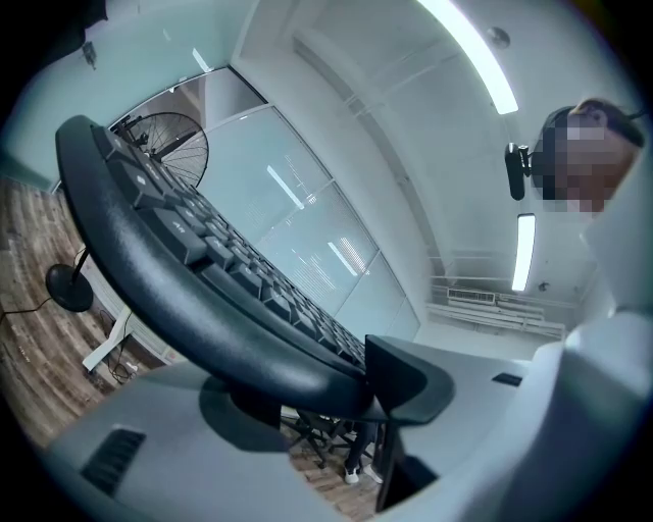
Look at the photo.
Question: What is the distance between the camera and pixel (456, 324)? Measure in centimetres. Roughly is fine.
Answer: 252 centimetres

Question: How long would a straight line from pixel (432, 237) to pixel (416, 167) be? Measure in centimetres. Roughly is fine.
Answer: 127 centimetres

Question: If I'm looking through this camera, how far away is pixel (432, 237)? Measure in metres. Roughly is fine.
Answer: 2.40 metres

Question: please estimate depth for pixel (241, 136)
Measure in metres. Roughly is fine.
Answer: 1.01 metres

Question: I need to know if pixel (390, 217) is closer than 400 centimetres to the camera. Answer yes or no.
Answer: yes

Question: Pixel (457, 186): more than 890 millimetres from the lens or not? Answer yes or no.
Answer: yes

